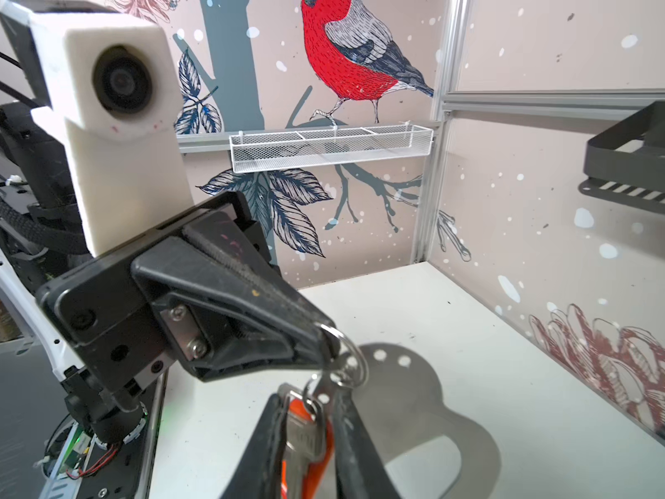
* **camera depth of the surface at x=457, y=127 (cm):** 73.0
